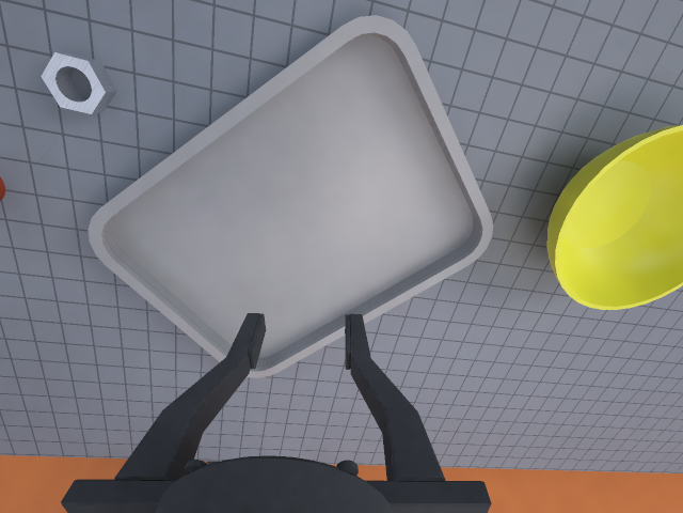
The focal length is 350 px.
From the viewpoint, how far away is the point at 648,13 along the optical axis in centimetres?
20.1

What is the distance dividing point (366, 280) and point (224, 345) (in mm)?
123

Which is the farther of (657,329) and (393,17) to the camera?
(657,329)

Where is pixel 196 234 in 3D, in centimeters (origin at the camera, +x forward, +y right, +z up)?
(23.3, -9.8, 1.5)

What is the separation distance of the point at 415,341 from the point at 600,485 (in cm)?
72.0

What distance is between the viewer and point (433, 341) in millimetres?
305

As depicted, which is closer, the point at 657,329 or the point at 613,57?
the point at 613,57

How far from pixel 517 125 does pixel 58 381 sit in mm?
398

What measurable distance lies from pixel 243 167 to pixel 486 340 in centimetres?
25.0

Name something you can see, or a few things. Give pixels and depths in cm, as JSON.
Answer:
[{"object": "nut", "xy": [66, 90], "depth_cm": 18.3}, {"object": "bowl", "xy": [622, 223], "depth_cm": 26.2}, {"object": "tray", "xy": [304, 203], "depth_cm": 23.1}]

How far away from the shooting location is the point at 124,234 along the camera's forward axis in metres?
0.23

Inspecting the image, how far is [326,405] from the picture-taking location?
330 millimetres

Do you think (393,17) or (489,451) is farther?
(489,451)

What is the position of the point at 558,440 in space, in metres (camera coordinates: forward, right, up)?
(0.397, 0.250, -0.211)

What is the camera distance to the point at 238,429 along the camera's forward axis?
33.3cm

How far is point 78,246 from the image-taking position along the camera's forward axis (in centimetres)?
23.2

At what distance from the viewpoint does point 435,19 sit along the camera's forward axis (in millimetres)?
192

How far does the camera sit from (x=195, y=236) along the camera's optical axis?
234 millimetres
